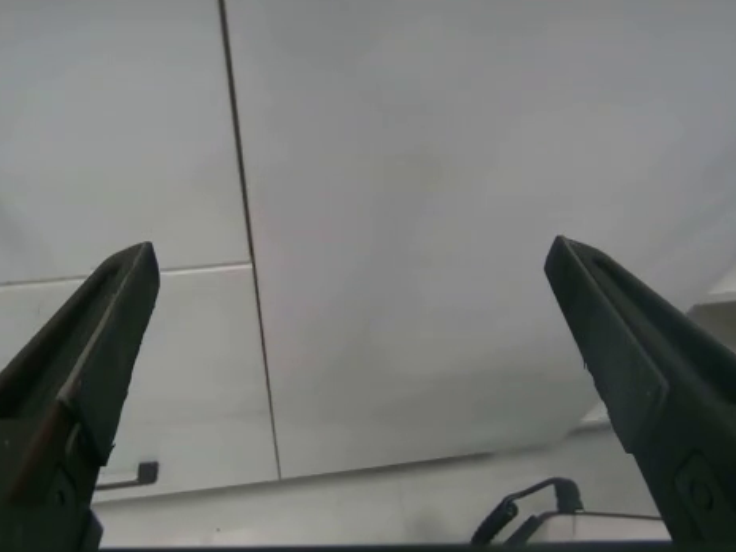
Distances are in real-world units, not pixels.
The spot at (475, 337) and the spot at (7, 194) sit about thirty-six centimetres from each other.
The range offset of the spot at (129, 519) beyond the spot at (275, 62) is fifty centimetres.
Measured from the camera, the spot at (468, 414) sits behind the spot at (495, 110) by thirty-four centimetres.
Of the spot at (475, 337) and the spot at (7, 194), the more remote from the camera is the spot at (475, 337).
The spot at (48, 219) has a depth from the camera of twenty-seven centimetres.
